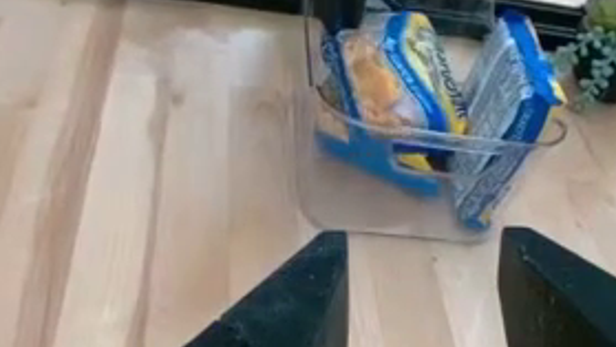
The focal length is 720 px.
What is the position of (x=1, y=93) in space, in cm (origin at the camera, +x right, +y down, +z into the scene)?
(-22.1, -5.8, 53.0)

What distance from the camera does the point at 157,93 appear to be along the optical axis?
0.56 m

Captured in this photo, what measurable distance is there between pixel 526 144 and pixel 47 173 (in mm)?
312

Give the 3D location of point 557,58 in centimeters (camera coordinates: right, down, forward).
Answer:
(24.4, -11.2, 67.9)

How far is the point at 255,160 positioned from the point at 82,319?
174mm

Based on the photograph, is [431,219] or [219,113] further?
[219,113]

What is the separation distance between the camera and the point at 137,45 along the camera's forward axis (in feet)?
1.99

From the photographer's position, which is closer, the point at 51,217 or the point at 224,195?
the point at 51,217

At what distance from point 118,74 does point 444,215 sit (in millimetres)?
278

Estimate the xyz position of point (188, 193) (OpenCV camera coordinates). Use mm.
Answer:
(-80, 13, 494)

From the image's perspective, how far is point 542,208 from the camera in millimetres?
555

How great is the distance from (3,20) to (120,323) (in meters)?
0.31

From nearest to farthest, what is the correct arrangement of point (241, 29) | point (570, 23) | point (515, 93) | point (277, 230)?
point (515, 93), point (277, 230), point (241, 29), point (570, 23)

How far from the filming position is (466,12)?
724 millimetres

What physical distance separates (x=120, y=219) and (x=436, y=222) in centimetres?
21.1

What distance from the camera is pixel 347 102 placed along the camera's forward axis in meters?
0.49

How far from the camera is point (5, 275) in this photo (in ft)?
1.38

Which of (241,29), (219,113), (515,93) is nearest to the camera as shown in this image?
(515,93)

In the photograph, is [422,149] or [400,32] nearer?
[422,149]

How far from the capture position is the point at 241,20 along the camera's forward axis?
0.67 meters

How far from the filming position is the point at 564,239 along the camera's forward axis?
533mm

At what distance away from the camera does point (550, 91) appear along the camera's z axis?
44.4cm

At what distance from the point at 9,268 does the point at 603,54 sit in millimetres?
523
